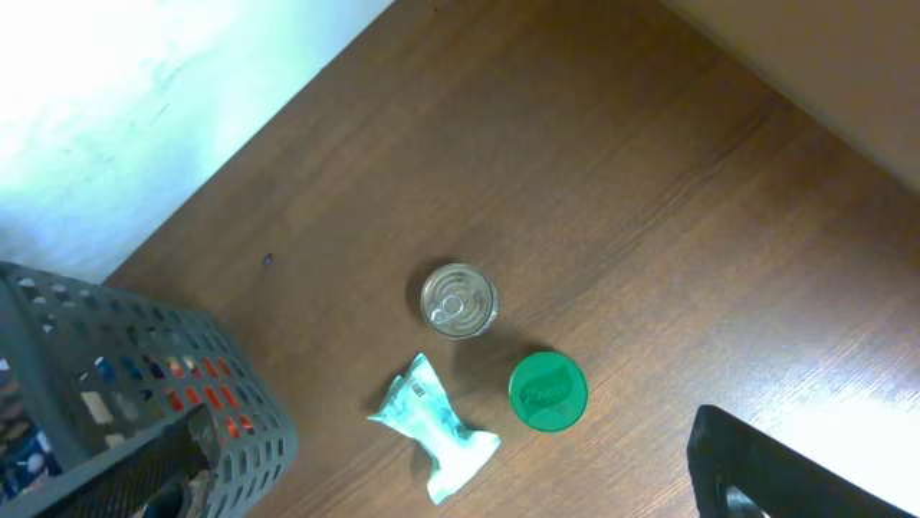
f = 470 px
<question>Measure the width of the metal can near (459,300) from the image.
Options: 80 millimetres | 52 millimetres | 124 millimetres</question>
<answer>80 millimetres</answer>
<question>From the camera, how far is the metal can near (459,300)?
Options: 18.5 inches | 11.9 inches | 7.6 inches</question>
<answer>18.5 inches</answer>
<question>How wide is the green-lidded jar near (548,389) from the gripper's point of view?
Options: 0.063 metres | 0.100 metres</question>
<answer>0.063 metres</answer>
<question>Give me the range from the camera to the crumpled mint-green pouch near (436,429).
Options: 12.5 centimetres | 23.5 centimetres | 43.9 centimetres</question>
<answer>43.9 centimetres</answer>
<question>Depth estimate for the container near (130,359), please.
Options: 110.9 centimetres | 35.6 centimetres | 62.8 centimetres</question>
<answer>35.6 centimetres</answer>
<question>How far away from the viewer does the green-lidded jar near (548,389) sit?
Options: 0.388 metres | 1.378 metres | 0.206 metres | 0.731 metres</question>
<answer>0.388 metres</answer>
